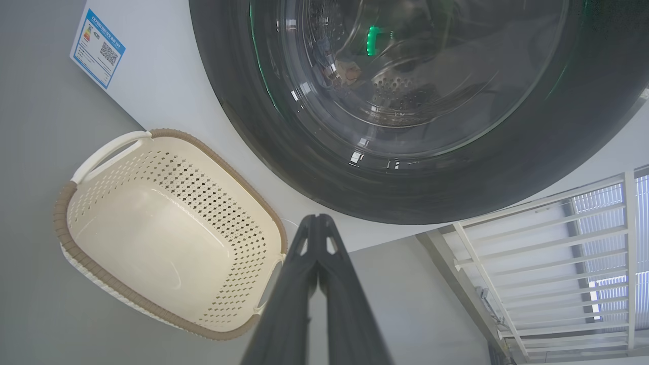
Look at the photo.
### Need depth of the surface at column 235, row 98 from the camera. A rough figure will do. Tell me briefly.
31 cm, roughly.

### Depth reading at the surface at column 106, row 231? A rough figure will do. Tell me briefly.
Depth: 35 cm.

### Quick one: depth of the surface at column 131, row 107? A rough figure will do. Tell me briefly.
Roughly 40 cm.

